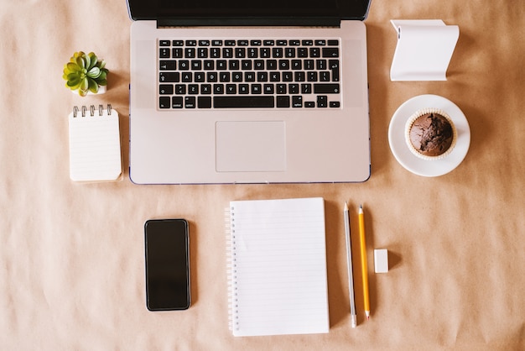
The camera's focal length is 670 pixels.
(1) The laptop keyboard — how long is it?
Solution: Approx. 27.9 cm.
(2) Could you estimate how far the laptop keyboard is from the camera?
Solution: Approx. 102.8 cm.
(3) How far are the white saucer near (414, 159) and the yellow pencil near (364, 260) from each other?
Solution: Approx. 17.4 cm.
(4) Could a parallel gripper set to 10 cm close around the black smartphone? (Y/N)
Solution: Y.
